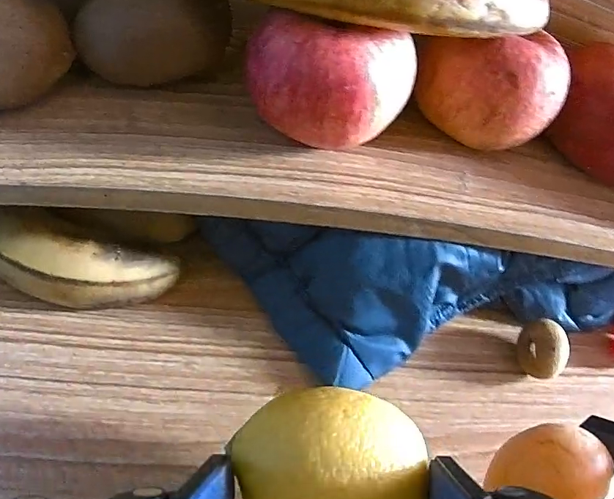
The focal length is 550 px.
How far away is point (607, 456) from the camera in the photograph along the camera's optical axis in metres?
0.147

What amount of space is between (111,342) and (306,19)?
151 millimetres

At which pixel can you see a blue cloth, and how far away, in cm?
(363, 298), 22.2 cm

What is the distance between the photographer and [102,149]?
0.644 feet

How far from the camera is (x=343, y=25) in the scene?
17.7 centimetres

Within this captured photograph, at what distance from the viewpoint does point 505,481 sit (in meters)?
0.155

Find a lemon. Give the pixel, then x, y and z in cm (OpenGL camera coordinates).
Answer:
[330,474], at (0.5, -5.5, -12.5)

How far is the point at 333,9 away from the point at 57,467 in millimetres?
192

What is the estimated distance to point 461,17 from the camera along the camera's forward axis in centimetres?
16.3

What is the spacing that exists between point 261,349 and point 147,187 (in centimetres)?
8.7

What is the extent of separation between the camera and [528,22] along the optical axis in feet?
0.579

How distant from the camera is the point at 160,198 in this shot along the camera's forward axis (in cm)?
19.2

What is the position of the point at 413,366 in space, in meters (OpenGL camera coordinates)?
(0.049, -0.053, -0.241)

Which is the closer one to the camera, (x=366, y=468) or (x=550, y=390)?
(x=366, y=468)

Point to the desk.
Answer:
(33, 415)

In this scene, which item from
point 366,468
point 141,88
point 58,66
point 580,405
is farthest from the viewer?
point 580,405

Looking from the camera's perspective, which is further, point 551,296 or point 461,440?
point 551,296

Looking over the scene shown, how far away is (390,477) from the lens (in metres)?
0.127

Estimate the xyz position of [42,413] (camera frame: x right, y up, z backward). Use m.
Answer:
(-0.108, -0.063, -0.194)

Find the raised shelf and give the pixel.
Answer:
[253, 166]

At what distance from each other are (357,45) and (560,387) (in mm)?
193
